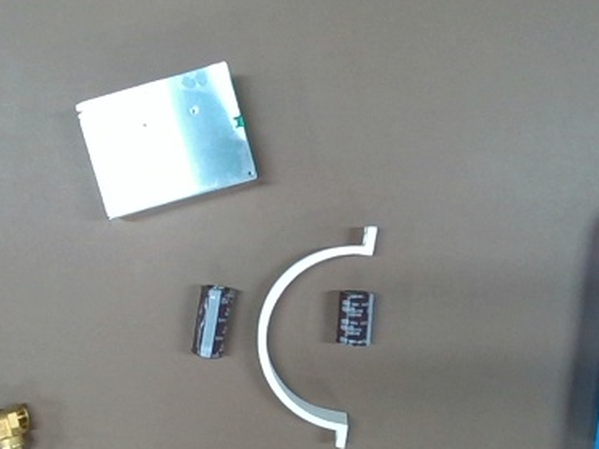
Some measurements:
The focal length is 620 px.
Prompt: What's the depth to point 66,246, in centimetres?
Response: Around 54.9 centimetres.

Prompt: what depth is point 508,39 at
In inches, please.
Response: Around 22.7 inches.

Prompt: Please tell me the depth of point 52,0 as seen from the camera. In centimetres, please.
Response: Around 54.5 centimetres.

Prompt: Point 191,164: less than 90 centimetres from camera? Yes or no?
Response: Yes.

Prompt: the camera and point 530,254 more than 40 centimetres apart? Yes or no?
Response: Yes.

